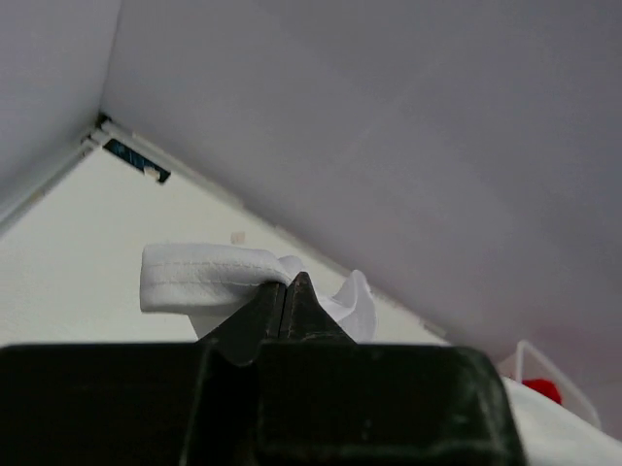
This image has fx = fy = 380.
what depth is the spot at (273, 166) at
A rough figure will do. about 65 centimetres
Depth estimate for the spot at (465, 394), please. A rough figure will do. about 3 centimetres
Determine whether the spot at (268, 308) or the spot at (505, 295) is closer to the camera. the spot at (268, 308)
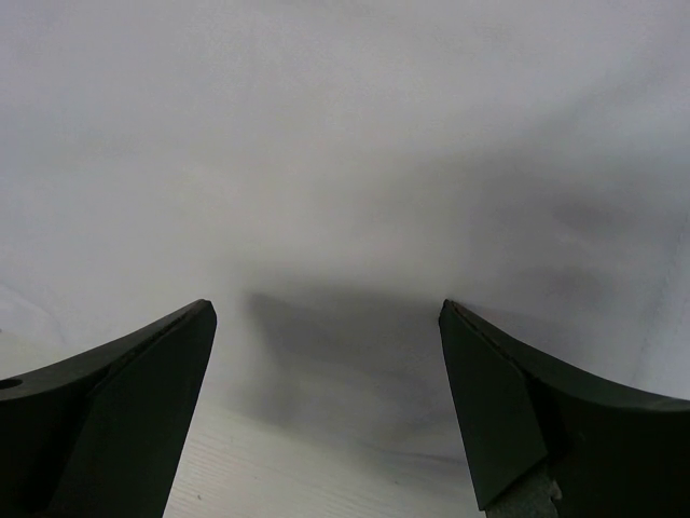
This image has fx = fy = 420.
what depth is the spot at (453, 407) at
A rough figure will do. about 16 centimetres
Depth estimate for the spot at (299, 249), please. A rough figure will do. about 16 centimetres
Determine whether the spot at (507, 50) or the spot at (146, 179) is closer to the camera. the spot at (507, 50)
